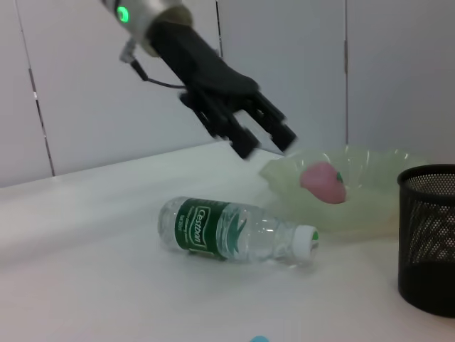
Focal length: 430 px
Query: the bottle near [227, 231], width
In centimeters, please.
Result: about 6.1 centimeters
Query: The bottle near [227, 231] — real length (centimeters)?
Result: about 18.0 centimeters
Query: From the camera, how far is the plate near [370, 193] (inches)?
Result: about 24.3 inches
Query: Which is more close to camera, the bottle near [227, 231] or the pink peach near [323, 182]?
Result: the bottle
